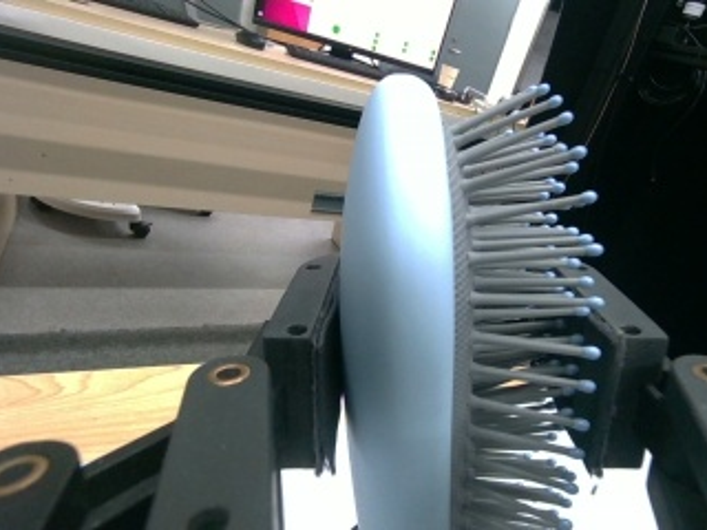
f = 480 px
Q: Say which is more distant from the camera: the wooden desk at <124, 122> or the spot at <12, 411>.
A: wooden desk at <124, 122>
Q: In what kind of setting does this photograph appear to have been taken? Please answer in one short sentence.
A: The photograph appears to have been taken indoors, in an office or laboratory workspace.
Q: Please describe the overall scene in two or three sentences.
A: A light blue hairbrush with grey, blue-tipped bristles is positioned between the two black jaws of a gripper. A light wood-grain surface is visible at the lower left. In the background, a desk supports a lit computer monitor, and a grey floor and a dark area on the right can also be seen.
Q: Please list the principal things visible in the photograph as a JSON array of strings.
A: ["hairbrush", "robotic gripper", "desk", "computer monitor", "wood-grain surface", "grey floor", "chair base with caster"]
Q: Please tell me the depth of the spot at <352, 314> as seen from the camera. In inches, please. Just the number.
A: 3.1
